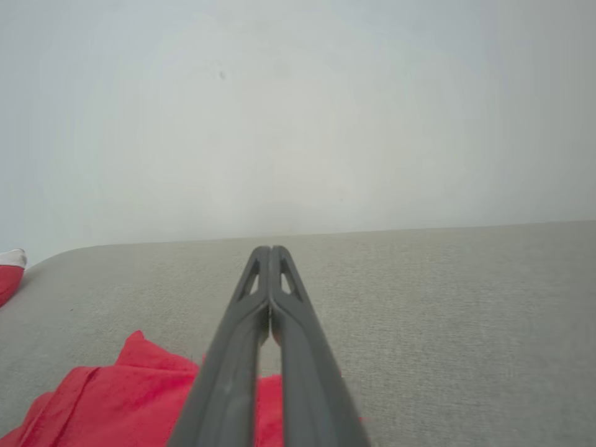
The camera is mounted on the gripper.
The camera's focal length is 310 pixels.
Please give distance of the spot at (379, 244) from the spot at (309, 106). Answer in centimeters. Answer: 26.8 centimeters
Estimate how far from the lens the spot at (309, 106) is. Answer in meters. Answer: 0.508 meters
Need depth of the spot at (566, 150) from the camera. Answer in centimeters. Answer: 44.6 centimeters
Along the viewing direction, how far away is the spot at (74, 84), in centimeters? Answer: 59.9 centimeters
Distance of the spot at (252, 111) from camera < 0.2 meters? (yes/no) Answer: no
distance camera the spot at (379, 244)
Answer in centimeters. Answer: 37.8 centimeters
